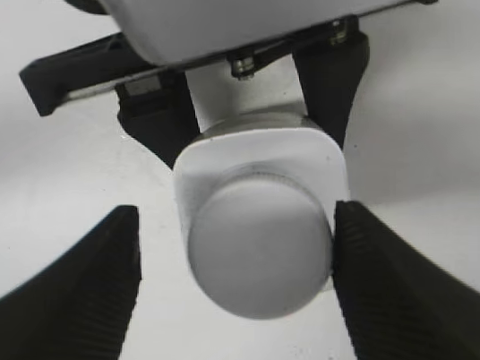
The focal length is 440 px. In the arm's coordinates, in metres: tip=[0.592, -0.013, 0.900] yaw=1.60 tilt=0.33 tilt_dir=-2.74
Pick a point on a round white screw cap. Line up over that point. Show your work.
Round white screw cap: pixel (259, 246)
Spot straight below the gripper: (237, 236)
Offset right in the picture ~ 0.007 m
Offset up in the picture ~ -0.002 m
Picture right, in the arm's axes = (cos(yaw), sin(yaw)) = (cos(1.60), sin(1.60)) = (-0.029, 1.000)
Picture up, in the arm's axes = (-sin(yaw), cos(yaw)) = (-1.000, -0.029)
Move = offset right * picture right + offset up * picture up = 0.007 * (-0.029, 1.000) + (-0.002) * (-1.000, -0.029) = (0.002, 0.007) m
Goal = tip + move = (0.592, -0.013) + (0.002, 0.007) = (0.594, -0.006) m
Length of the move = sqrt(0.002**2 + 0.007**2) = 0.007 m
Lined up already (within 0.02 m)? 0.007 < 0.02, so yes
